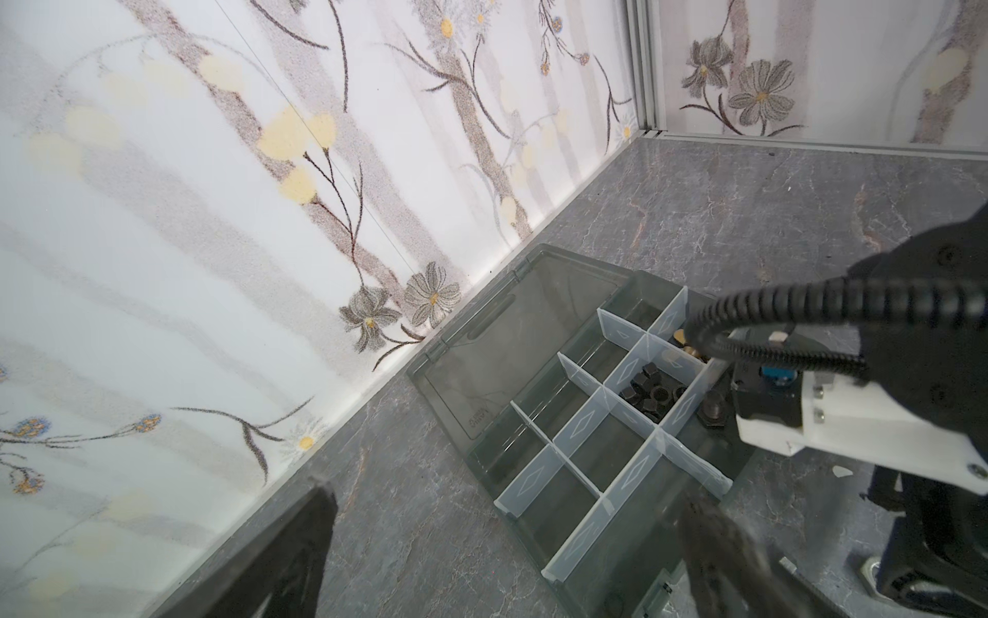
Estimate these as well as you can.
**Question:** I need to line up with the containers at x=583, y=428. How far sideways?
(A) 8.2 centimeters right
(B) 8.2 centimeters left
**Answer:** A

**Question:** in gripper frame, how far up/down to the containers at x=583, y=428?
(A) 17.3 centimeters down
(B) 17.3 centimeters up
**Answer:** A

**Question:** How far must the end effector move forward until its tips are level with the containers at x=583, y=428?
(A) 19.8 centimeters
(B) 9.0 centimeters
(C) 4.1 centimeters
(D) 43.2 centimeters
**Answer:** A

